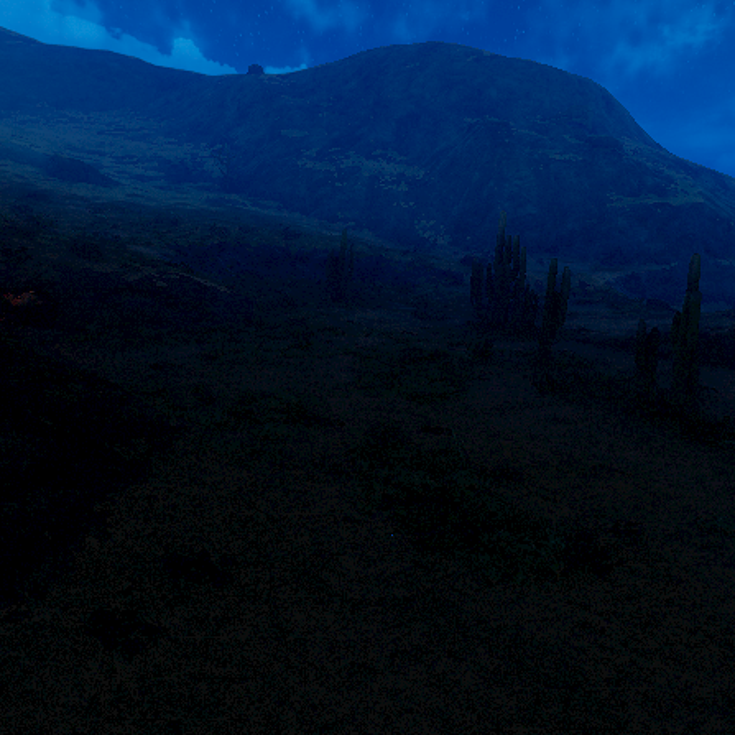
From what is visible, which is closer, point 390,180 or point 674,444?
point 674,444

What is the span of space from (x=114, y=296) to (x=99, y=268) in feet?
5.42

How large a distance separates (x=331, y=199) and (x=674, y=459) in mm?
57151

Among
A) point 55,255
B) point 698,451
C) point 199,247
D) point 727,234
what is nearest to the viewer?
point 698,451

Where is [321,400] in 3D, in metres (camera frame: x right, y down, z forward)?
(-1.07, 0.74, 12.63)

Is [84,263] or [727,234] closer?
[84,263]

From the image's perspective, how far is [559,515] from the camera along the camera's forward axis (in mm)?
7770

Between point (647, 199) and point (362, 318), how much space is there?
44152mm

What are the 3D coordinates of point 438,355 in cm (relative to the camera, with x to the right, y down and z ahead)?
(241, -42, 1782)

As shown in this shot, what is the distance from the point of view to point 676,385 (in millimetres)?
11991

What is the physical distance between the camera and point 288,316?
76.0 feet

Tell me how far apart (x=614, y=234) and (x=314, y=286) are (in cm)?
3332

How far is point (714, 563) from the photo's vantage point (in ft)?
22.2

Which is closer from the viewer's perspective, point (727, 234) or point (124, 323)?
point (124, 323)

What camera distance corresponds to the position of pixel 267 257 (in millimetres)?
35221

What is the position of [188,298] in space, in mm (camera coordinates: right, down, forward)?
(-6978, -2738, 20662)

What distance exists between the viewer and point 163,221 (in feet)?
121

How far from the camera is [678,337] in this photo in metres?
11.9

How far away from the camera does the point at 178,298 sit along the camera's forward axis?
800 inches

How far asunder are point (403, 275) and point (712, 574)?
109ft

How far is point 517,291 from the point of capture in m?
22.8

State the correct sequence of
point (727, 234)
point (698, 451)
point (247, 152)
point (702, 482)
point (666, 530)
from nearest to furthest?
1. point (666, 530)
2. point (702, 482)
3. point (698, 451)
4. point (727, 234)
5. point (247, 152)

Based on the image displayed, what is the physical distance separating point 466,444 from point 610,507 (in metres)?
2.90
